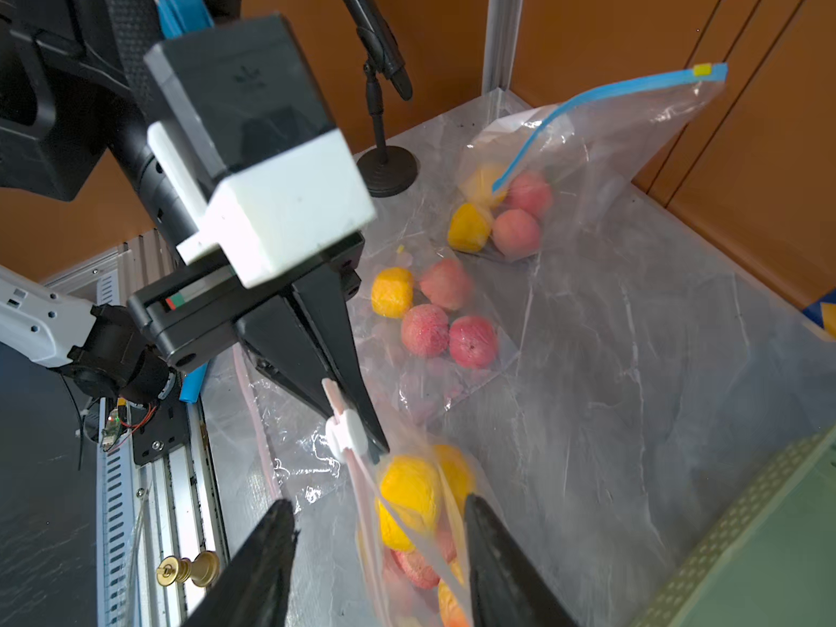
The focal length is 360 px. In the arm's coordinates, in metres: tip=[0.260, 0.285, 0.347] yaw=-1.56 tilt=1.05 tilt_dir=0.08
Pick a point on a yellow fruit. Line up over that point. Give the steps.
Yellow fruit: pixel (391, 285)
Where the gripper would land: (421, 554)
Offset right in the image ≈ -0.021 m
Offset up in the image ≈ 0.279 m
Image right, in the arm's axes = (cos(yaw), sin(yaw)) = (cos(-1.56), sin(-1.56)) = (0.011, -1.000)
Image up, in the arm's axes = (-sin(yaw), cos(yaw)) = (1.000, 0.011)
Move = offset right × image right + offset up × image up = -0.021 × (0.011, -1.000) + 0.279 × (1.000, 0.011) = (0.279, 0.024) m
Goal = tip + move = (0.260, 0.285) + (0.279, 0.024) = (0.539, 0.309) m
Distance to move = √(0.279² + 0.024²) = 0.280 m
Lined up before moving (within 0.02 m)? 0.280 ≥ 0.02, so no
